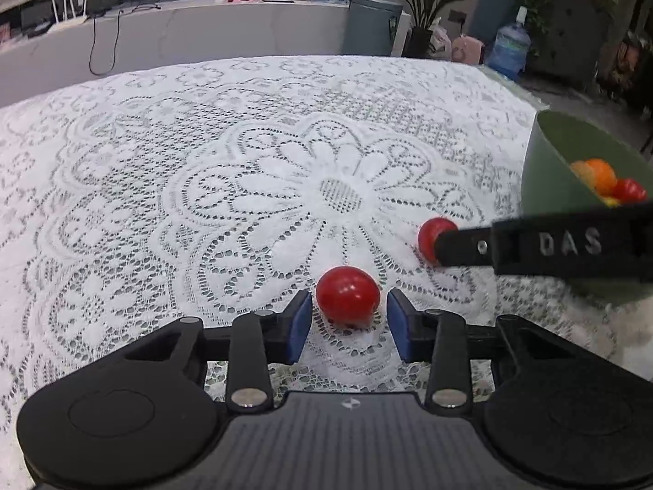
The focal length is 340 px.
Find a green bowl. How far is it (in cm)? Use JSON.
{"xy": [560, 139], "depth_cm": 28.2}
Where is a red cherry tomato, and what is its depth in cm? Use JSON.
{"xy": [347, 294], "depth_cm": 16.2}
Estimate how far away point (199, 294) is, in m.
0.17
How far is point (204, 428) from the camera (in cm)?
4.8
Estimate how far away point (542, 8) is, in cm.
197.4
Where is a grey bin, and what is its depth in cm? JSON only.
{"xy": [375, 15], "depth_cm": 137.5}
